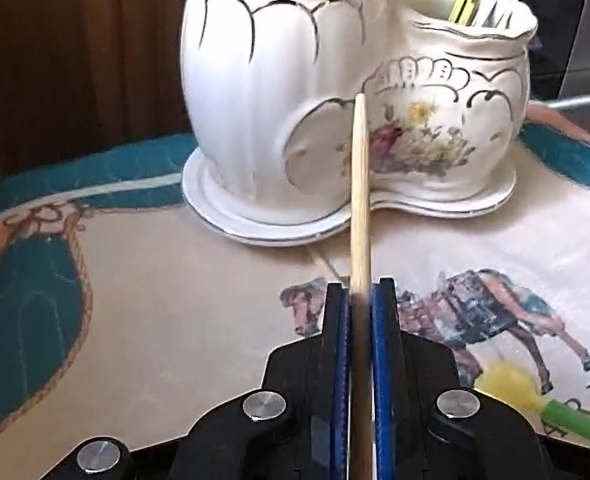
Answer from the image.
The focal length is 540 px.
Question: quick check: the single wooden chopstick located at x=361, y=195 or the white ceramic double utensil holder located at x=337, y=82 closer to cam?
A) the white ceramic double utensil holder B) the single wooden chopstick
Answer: B) the single wooden chopstick

